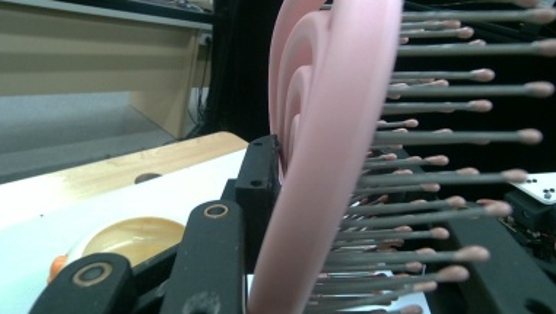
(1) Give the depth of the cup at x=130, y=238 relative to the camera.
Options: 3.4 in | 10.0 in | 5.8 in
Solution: 10.0 in
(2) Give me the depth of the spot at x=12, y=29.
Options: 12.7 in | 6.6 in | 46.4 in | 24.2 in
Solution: 46.4 in
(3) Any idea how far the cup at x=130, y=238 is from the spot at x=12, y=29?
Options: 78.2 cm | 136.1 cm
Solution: 136.1 cm
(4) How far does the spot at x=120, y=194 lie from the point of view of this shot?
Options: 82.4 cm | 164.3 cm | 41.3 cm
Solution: 41.3 cm
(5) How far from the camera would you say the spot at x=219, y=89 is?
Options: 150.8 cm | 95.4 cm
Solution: 150.8 cm
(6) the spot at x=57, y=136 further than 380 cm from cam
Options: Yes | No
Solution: No
